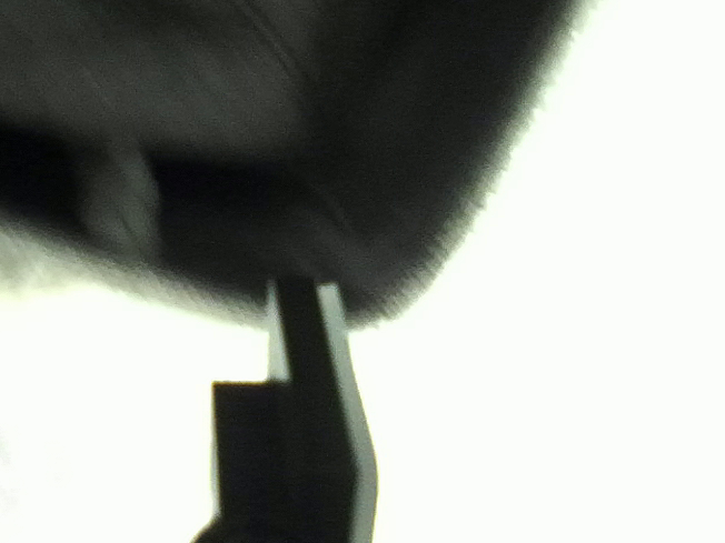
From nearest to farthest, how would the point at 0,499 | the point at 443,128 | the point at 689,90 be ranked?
the point at 443,128 < the point at 0,499 < the point at 689,90

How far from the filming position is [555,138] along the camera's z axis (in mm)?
400

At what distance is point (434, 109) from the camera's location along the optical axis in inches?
9.99

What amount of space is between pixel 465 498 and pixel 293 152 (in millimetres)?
217

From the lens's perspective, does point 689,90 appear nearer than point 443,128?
No

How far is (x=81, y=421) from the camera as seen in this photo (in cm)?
37.0

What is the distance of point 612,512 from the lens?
1.565 ft

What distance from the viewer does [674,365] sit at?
46.0cm

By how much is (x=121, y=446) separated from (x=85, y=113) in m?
0.17

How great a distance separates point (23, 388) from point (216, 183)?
0.437 ft

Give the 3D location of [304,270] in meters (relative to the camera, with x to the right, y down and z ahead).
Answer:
(-0.012, 0.000, 0.245)

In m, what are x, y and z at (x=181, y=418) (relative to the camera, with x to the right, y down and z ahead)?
(-0.059, 0.048, 0.384)

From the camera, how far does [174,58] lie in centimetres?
24.6

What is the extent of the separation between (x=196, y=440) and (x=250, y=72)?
0.546 feet

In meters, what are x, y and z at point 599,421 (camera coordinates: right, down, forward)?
(0.085, 0.056, 0.456)

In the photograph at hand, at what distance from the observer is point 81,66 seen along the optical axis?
0.751 ft

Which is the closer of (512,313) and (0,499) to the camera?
(0,499)

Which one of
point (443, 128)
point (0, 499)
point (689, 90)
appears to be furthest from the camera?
point (689, 90)

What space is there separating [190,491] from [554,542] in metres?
0.15

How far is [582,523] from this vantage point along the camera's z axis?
47.3 centimetres

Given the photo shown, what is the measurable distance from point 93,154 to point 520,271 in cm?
20.3

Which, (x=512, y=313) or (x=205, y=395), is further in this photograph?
(x=512, y=313)

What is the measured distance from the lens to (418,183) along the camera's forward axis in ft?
0.81
